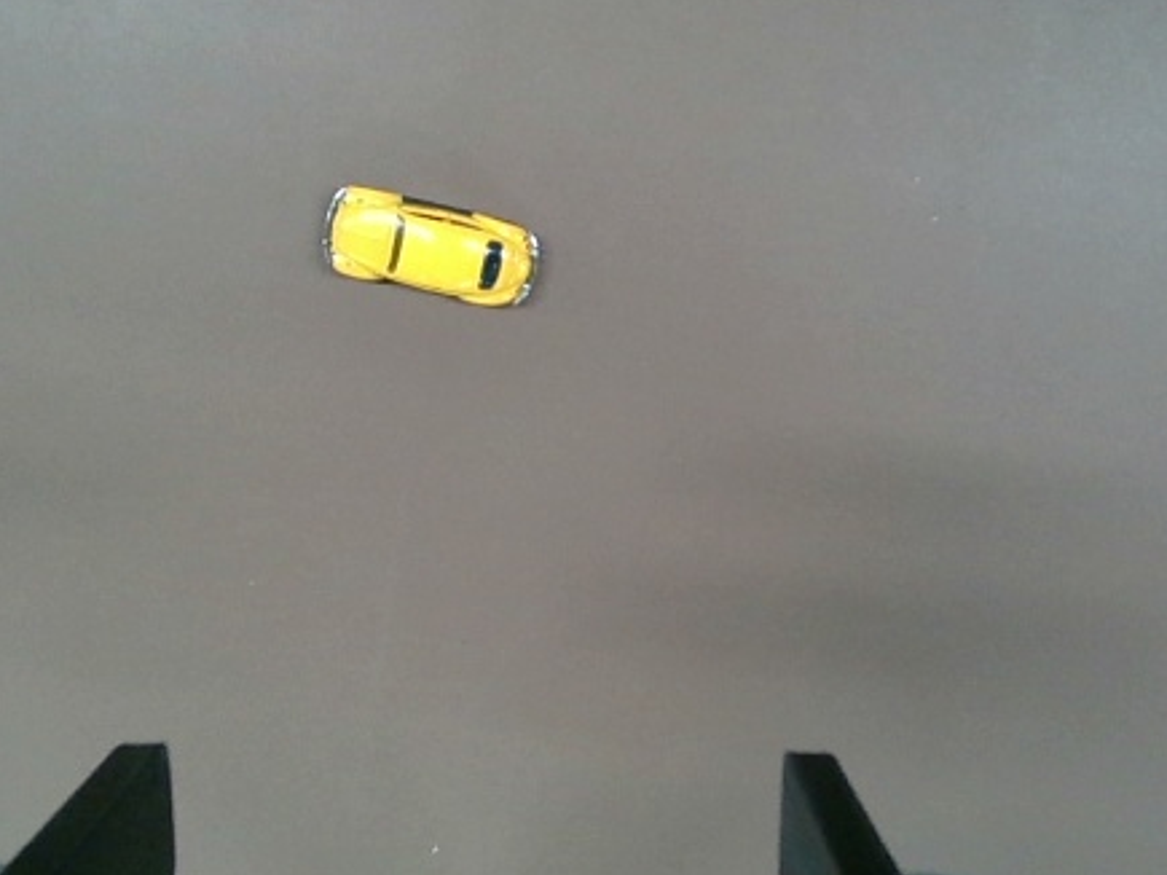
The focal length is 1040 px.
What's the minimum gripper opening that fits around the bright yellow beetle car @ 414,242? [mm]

44

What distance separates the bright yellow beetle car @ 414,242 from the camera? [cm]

53.0

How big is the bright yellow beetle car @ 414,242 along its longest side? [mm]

112

